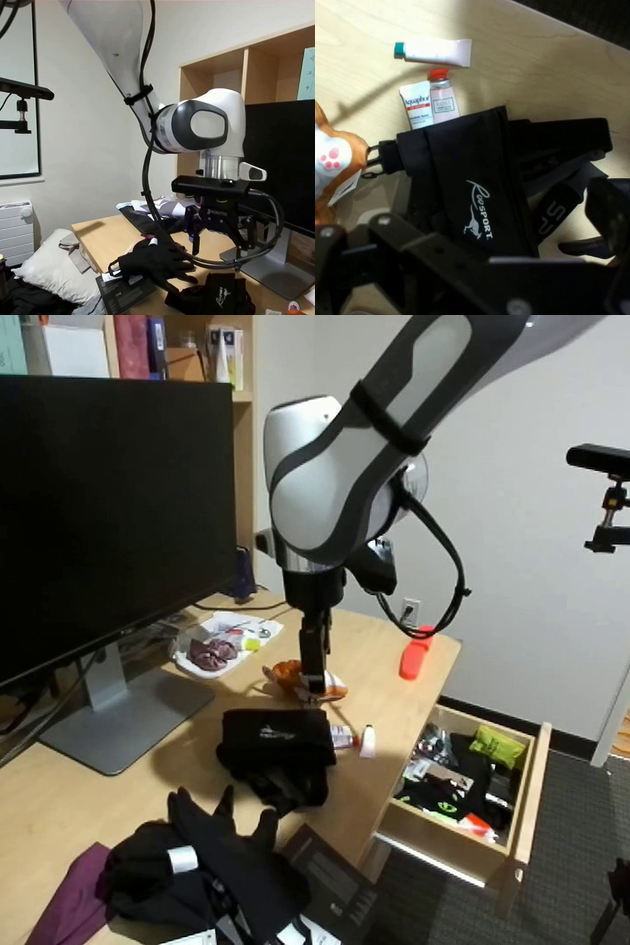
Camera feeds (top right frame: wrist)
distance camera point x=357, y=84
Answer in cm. 29.9
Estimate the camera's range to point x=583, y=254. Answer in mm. 343
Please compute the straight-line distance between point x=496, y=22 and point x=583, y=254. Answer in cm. 24.6
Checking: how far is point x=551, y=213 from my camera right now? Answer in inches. 12.7
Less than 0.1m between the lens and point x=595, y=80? No.
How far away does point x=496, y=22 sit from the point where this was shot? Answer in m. 0.293
